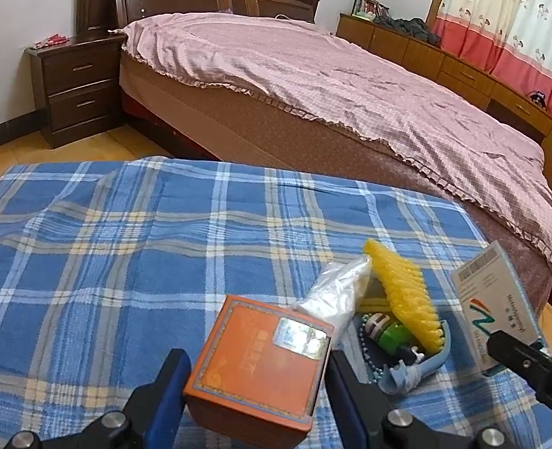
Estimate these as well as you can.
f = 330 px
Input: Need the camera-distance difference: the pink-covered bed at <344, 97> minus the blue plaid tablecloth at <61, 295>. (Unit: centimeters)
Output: 71.4
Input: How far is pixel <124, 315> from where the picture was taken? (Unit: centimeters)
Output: 17.6
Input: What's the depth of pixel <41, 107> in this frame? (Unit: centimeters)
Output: 125.7
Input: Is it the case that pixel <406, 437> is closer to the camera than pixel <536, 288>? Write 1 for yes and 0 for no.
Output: 1
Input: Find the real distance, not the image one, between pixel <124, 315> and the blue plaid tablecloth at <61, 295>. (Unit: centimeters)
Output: 4.8
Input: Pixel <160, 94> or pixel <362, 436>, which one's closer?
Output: pixel <362, 436>
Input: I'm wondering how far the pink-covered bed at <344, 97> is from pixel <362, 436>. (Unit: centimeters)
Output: 94.3
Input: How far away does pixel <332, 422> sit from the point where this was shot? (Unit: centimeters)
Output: 15.2
